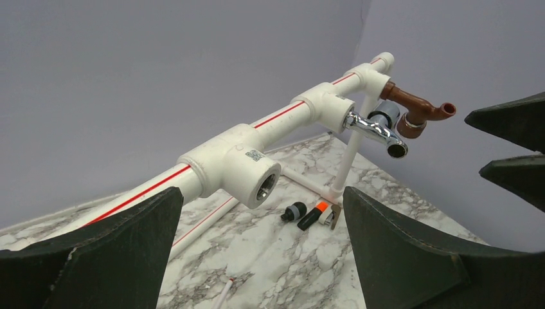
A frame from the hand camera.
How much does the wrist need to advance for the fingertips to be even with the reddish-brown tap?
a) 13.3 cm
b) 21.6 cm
b
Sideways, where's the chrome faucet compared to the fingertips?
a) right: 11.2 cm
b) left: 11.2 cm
a
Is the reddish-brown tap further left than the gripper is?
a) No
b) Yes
a
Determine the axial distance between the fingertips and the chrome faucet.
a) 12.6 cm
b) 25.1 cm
a
